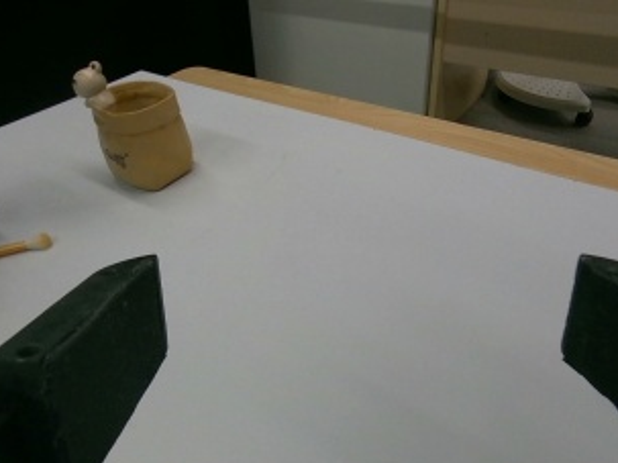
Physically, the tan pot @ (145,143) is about 10.1 cm in length.
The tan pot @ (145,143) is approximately 7.2 cm in width.
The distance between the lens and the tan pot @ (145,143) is 38.3 cm.
